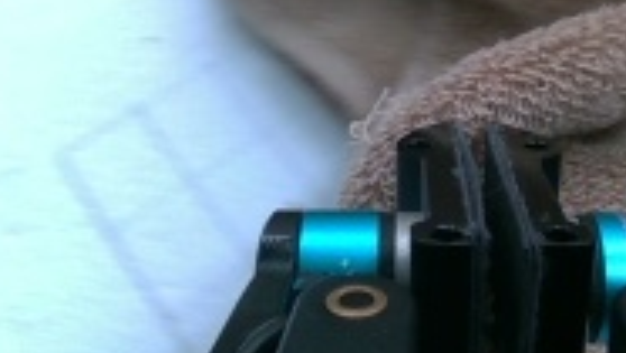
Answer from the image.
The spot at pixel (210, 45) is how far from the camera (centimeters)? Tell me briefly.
About 18.2 cm.
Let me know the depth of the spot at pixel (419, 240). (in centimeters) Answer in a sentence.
The depth is 8.0 cm.
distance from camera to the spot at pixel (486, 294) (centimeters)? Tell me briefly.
9.0 cm, roughly.
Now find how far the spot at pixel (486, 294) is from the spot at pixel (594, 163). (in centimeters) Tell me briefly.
Straight line: 5.5 cm.
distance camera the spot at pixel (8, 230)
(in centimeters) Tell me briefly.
Looks like 16.1 cm.
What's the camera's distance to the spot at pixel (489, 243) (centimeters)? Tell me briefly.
Around 9.2 cm.
